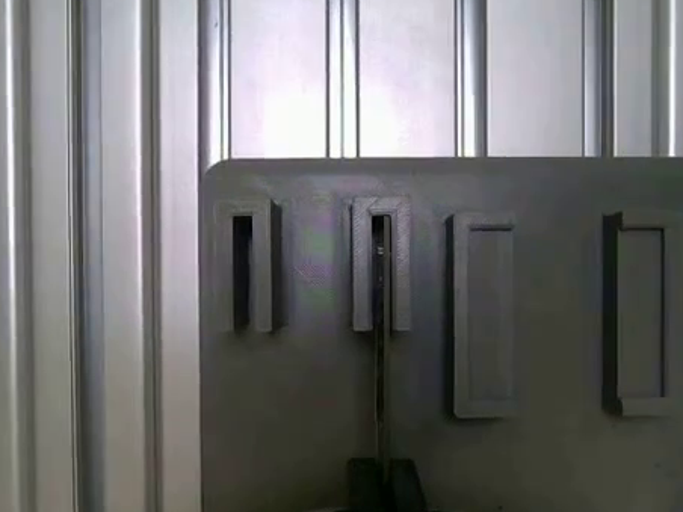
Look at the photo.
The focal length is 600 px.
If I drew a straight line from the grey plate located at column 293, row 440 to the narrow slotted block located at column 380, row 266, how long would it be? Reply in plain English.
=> Straight line: 0.058 meters.
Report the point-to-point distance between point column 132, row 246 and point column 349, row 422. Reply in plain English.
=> roughly 0.085 meters
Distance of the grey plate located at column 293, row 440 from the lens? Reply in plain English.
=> Somewhere near 0.173 meters.
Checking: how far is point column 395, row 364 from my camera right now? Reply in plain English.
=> Depth: 0.174 meters.
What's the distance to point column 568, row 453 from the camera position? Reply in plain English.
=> The depth is 0.173 meters.
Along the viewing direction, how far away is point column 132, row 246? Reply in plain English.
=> About 0.183 meters from the camera.
